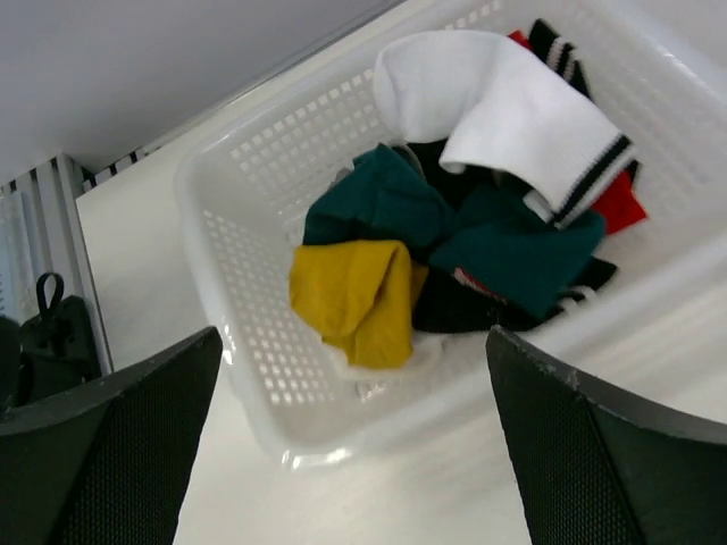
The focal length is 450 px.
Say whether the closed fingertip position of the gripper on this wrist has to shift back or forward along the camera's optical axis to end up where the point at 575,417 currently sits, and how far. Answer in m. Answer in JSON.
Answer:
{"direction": "back", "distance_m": 0.057}

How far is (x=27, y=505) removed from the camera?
64 mm

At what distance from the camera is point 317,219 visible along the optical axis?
12.10 inches

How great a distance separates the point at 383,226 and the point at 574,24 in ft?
0.714

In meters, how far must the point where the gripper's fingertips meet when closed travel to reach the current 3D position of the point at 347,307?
0.156

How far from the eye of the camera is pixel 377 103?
1.226ft

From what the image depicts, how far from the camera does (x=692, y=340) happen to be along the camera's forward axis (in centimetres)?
31.3

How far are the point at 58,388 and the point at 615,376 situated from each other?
1.444 ft

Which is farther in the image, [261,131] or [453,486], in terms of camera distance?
[261,131]

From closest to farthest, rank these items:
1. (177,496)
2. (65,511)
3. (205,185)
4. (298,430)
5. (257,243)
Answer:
(65,511), (177,496), (298,430), (205,185), (257,243)

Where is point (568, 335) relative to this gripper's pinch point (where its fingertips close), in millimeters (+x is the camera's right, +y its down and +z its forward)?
(113, 11, 88)

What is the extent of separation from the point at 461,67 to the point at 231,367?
0.269 meters

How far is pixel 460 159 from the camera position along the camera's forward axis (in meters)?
0.291

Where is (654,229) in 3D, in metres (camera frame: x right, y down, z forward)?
(0.214, -0.034, 0.323)

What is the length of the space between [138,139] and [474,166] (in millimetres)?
457

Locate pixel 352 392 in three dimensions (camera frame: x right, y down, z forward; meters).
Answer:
(-0.008, 0.092, 0.354)

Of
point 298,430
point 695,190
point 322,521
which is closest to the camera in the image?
point 298,430

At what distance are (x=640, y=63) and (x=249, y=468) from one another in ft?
1.351

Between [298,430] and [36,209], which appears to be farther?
[36,209]

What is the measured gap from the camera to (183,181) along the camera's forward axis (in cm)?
34.1

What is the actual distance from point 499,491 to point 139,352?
0.335 meters

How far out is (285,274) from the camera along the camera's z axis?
1.283 ft

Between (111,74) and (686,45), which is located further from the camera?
(111,74)

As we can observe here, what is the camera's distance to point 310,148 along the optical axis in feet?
1.253

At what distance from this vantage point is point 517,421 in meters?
0.125

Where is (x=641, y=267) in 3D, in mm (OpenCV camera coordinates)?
(193, -6, 306)

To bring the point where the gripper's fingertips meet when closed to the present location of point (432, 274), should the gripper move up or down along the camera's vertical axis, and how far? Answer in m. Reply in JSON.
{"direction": "up", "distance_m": 0.022}
